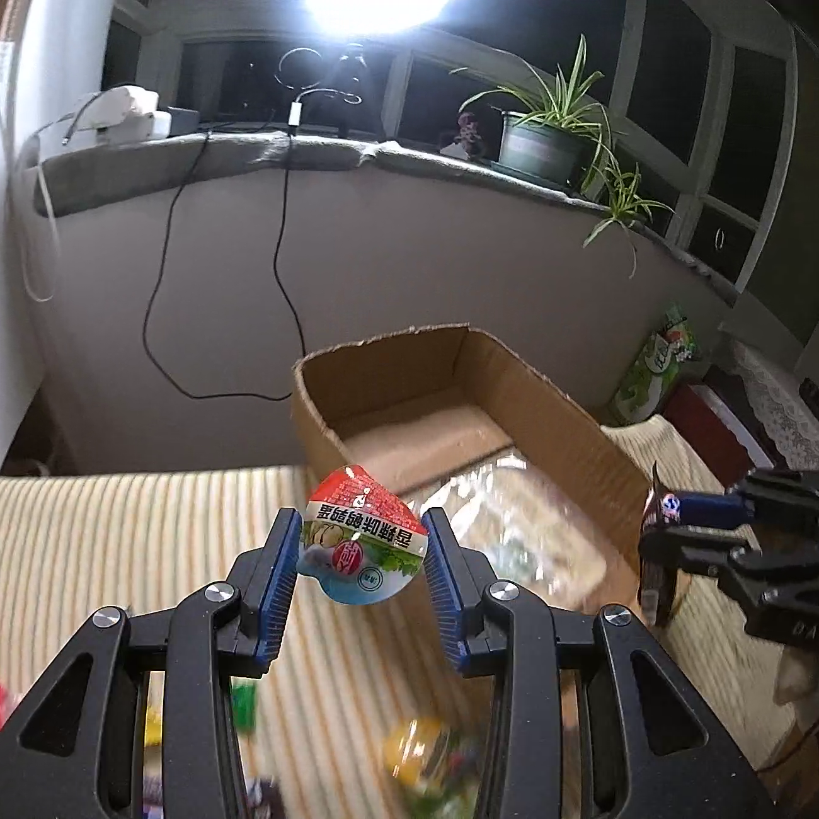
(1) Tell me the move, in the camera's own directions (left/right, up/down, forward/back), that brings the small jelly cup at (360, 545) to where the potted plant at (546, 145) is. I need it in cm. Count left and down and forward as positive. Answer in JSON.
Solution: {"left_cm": -28, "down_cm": -45, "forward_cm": 33}
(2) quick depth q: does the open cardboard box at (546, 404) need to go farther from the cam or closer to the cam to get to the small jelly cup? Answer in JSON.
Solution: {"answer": "closer"}
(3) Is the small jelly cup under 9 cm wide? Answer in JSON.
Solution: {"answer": true}
